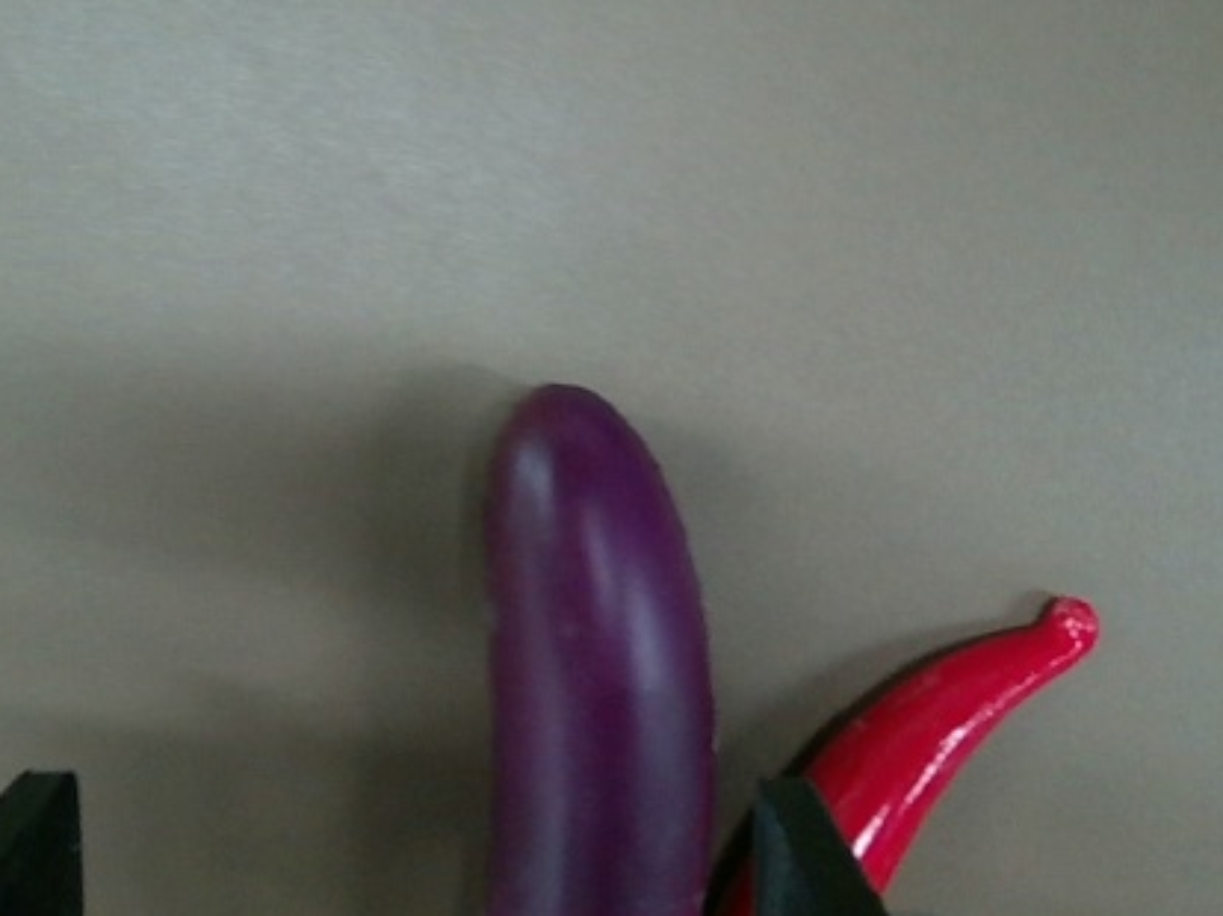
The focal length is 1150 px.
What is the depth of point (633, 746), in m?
0.196
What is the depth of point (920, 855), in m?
0.238
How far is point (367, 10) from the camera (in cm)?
21.3
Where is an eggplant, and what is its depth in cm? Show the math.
Pixel: (598, 633)
Opposite edges: (496, 724), (714, 733)
Size in pixels = √((714 - 496)² + (733 - 724)²) = 218 px
Physical size ≈ 4.0 cm
Depth = focal length · physical size / size in pixels = 1150 · 4.0 / 218 = 21.1 cm
